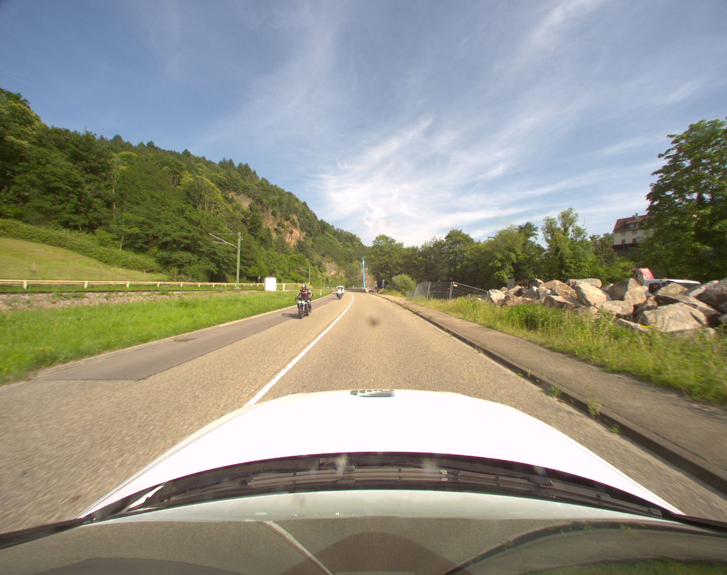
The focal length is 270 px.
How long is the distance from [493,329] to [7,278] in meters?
33.9

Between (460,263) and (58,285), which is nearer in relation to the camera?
(58,285)

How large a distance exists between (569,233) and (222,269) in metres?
57.6

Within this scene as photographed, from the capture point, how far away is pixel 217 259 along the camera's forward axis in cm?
4735

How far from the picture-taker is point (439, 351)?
6.34 meters

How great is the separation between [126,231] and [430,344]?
55.2 meters

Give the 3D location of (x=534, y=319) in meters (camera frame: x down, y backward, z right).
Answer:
(1.12, -9.04, 5.51)

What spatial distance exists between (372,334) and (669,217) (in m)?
25.5

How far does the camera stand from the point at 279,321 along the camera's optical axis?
12.5 meters

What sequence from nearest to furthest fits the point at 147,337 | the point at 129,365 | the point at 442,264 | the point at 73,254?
the point at 129,365 < the point at 147,337 < the point at 73,254 < the point at 442,264

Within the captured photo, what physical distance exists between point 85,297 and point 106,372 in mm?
13023

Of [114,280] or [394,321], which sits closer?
[394,321]

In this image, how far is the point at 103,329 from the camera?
825 cm

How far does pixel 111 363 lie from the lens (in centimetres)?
579

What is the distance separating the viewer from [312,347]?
7000 millimetres

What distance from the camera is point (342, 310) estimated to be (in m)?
18.4

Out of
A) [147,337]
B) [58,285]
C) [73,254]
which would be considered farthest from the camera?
[73,254]

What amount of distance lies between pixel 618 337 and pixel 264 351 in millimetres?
7354

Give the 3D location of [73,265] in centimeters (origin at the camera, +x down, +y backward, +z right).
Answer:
(-252, -3425, -3714)

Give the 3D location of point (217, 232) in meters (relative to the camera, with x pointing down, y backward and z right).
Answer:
(-9.36, -48.14, -26.81)

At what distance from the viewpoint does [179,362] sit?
576 cm

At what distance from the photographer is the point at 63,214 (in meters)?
42.3

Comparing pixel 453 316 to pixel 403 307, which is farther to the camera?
pixel 403 307
